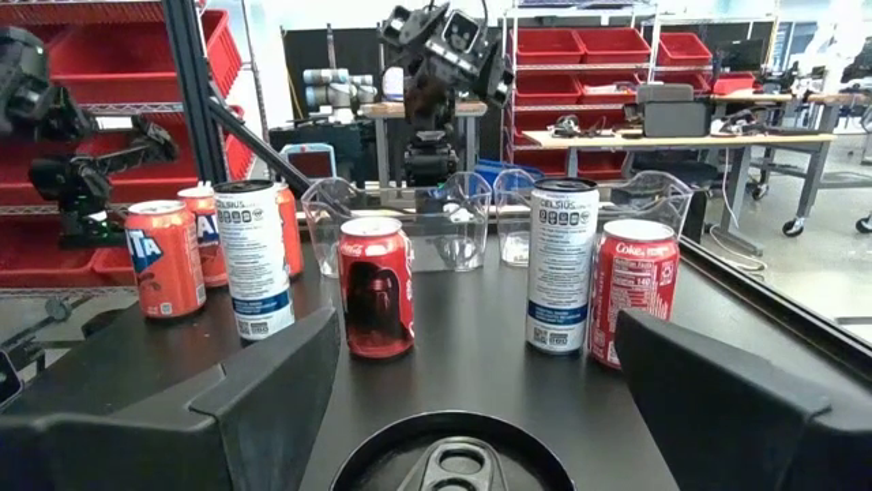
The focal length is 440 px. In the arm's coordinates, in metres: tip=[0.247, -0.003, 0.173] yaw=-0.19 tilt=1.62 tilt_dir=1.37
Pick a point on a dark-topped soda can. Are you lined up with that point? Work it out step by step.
Dark-topped soda can: at (439, 463)
Going straight down, the gripper lands: below the picture
Error right in the picture ≈ -0.012 m
Error up in the picture ≈ -0.013 m, after correcting for the viewing angle (in raw pixels, the point is above the landing spot)
Picture right, in the arm's axes = (cos(yaw), sin(yaw)) = (cos(-0.19), sin(-0.19)) = (0.982, -0.189)
Picture up, in the arm's axes = (-sin(yaw), cos(yaw)) = (0.189, 0.982)
Move = error right × picture right + error up × picture up = -0.012 × (0.982, -0.189) + (-0.013) × (0.189, 0.982) = (-0.014, -0.010) m
New position = tip + move = (0.247, -0.003) + (-0.014, -0.010) = (0.233, -0.013) m
Distance to move = √((-0.014)² + (-0.010)²) = 0.017 m
Lined up (within 0.02 m)? 0.017 < 0.02, so yes
